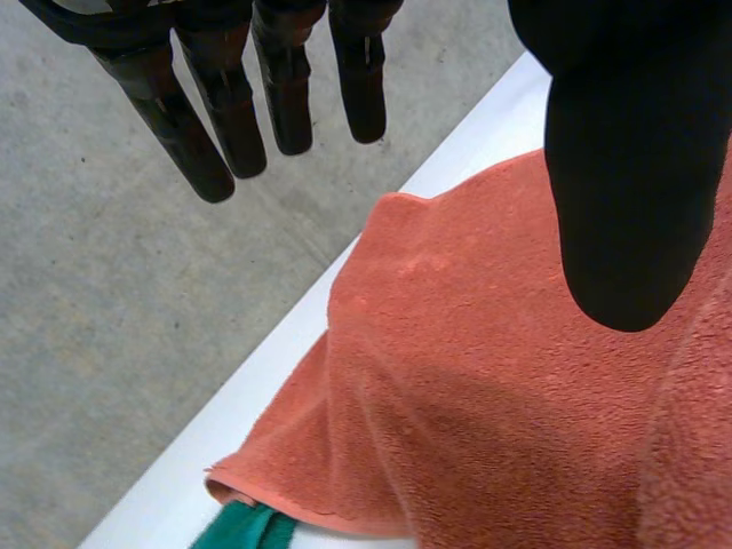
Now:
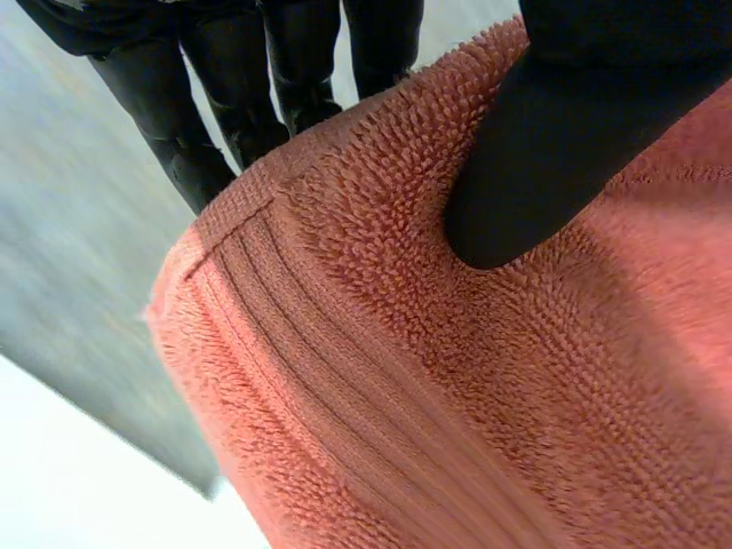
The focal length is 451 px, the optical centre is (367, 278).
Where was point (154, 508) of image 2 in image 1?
out of view
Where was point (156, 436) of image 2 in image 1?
out of view
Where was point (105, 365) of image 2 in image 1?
out of view
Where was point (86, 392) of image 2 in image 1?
out of view
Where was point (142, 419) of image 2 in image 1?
out of view
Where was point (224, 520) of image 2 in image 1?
out of view
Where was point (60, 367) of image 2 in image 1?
out of view
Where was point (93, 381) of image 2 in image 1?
out of view
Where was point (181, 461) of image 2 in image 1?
out of view
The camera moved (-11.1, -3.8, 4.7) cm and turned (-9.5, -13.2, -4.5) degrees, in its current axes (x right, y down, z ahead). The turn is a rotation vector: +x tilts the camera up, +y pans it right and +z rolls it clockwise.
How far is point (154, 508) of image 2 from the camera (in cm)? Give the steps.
In image 1: out of view, so can't triangulate
Depth by eye ≈ 51.8 cm
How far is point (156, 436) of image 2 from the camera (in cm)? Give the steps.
In image 1: out of view, so can't triangulate
Depth by eye ≈ 56.7 cm
